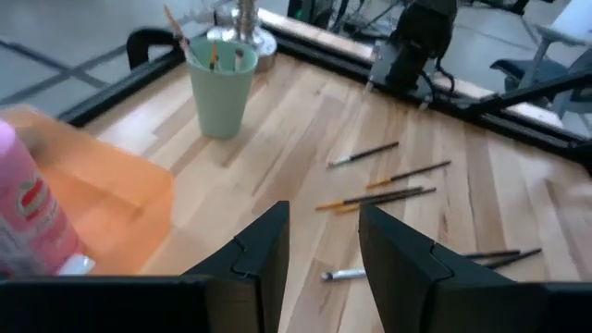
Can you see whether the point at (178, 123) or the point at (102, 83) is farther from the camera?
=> The point at (102, 83).
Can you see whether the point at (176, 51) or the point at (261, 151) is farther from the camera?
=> The point at (176, 51).
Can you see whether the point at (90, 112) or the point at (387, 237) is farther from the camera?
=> The point at (90, 112).
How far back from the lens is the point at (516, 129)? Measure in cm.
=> 56.8 centimeters.
